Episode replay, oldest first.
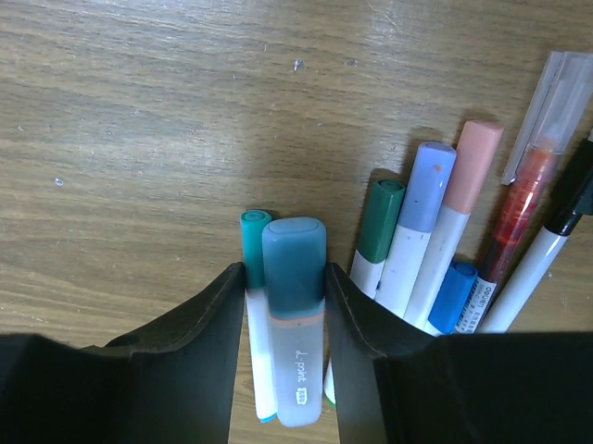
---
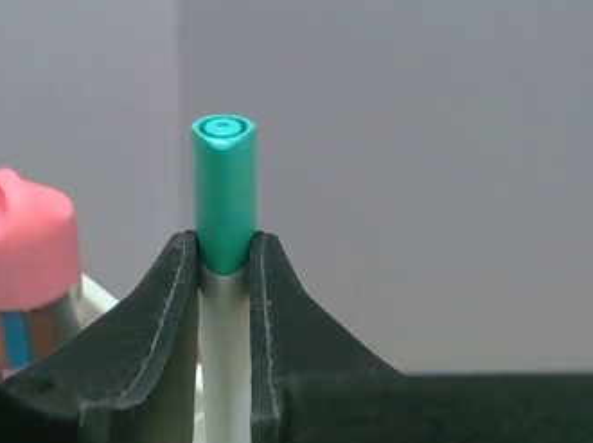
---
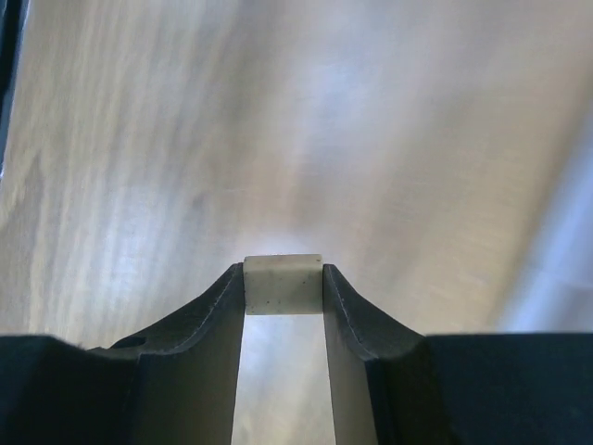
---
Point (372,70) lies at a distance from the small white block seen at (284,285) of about 0.145 m.
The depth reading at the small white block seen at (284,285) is 0.139 m.
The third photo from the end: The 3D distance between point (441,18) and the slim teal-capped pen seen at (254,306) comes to 0.123 m.
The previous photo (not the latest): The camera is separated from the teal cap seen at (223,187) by 0.128 m.
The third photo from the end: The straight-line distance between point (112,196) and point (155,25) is 0.067 m.
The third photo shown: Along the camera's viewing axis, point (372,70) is 0.213 m out.
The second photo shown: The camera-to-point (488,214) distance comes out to 0.449 m.
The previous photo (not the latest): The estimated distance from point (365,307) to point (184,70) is 0.258 m.
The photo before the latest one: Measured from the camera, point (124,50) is 0.572 m away.
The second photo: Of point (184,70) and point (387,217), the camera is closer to point (387,217).
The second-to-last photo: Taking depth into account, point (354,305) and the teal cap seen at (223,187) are 0.447 m apart.
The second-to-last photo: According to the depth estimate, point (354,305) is 0.566 m from the camera.
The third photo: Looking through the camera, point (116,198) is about 0.217 m away.
